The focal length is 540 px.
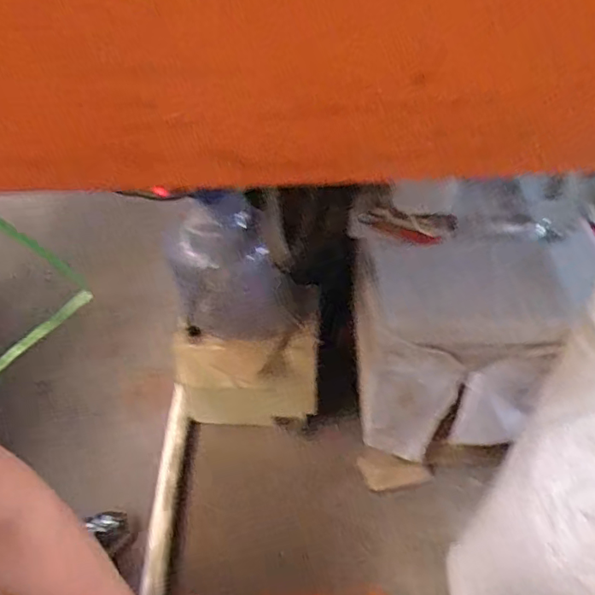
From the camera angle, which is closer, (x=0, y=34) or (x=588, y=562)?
(x=0, y=34)

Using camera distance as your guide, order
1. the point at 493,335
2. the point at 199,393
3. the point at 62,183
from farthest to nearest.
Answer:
the point at 199,393 → the point at 493,335 → the point at 62,183

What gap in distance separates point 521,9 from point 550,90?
77 millimetres

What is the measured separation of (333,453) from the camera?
47.44 inches

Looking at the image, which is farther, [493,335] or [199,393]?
[199,393]

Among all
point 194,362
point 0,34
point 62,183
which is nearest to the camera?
point 0,34

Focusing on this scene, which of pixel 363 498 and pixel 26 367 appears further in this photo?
pixel 26 367

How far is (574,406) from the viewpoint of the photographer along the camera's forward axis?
2.507 ft

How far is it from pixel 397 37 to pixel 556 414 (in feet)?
2.176

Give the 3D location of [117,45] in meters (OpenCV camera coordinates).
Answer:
(-0.104, -0.145, 0.314)

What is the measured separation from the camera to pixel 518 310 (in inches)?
32.80

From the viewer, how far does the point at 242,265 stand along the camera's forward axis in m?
0.963

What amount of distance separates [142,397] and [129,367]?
0.086 metres

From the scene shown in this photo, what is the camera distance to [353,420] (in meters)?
1.203

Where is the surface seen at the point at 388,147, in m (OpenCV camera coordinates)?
(0.065, -0.107, 0.398)

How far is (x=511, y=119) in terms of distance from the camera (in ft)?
1.300

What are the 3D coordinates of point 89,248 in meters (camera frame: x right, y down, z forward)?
(-0.529, -0.123, 1.353)

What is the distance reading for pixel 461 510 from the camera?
1.093 m

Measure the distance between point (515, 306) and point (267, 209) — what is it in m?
0.424

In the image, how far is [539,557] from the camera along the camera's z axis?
0.774m

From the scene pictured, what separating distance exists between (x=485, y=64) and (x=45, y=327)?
46.9 cm

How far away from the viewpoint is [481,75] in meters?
0.356

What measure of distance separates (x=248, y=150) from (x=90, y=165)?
5.29 inches
